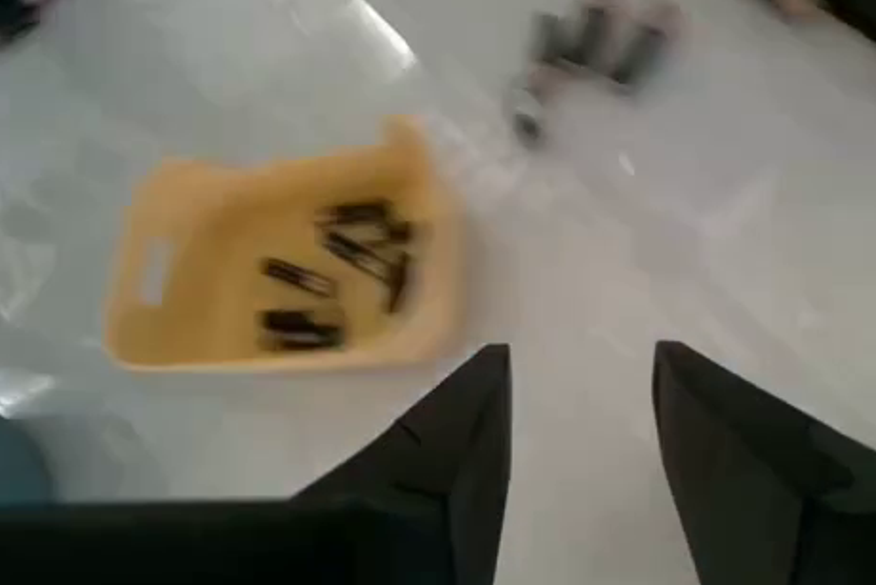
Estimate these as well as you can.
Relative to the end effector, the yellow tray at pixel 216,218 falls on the left.
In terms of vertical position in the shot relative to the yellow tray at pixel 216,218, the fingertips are further down.
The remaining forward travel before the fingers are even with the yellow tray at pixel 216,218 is 8.0 in.
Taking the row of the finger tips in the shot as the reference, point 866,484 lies below it.
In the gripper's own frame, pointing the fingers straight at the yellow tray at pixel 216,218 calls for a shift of 6.6 in to the left and 1.1 in down.
